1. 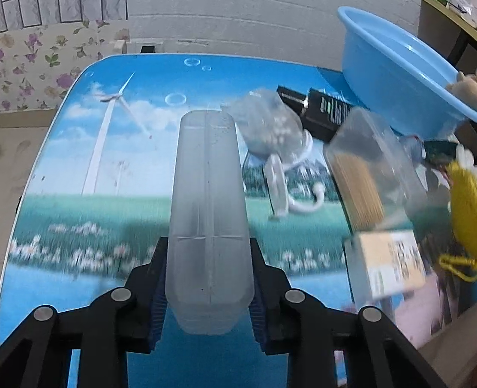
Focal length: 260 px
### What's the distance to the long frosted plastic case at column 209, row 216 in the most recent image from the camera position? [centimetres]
about 10.2 centimetres

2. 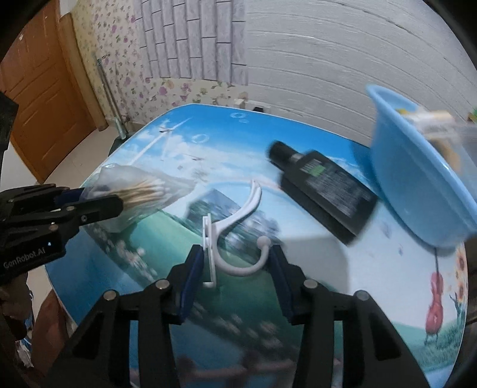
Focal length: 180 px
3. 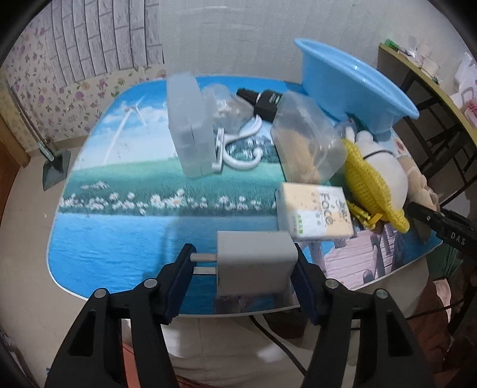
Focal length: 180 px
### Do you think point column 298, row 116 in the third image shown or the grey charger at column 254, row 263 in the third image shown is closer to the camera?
the grey charger at column 254, row 263 in the third image shown

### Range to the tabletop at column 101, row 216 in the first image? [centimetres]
about 16.1 centimetres

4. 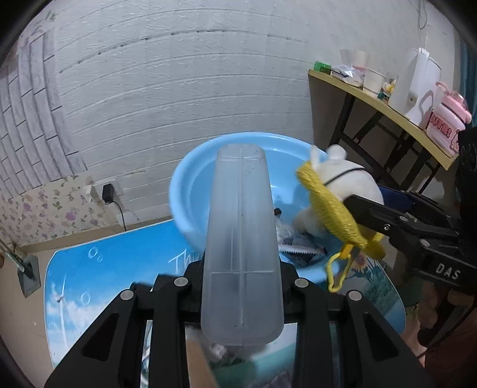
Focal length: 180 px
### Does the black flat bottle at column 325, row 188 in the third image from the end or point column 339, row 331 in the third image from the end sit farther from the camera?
the black flat bottle at column 325, row 188 in the third image from the end

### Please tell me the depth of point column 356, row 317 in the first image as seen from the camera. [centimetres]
about 7.4 centimetres

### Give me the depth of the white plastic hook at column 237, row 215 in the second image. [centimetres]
about 14.9 centimetres

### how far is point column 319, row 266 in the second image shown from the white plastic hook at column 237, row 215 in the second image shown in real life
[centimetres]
about 7.7 centimetres

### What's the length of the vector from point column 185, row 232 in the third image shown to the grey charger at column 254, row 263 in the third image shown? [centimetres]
about 6.9 centimetres

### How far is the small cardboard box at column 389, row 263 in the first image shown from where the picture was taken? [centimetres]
about 15.4 centimetres

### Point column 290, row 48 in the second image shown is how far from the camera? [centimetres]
about 43.7 centimetres

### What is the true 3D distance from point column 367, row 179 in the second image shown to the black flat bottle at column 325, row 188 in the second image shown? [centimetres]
about 9.5 centimetres

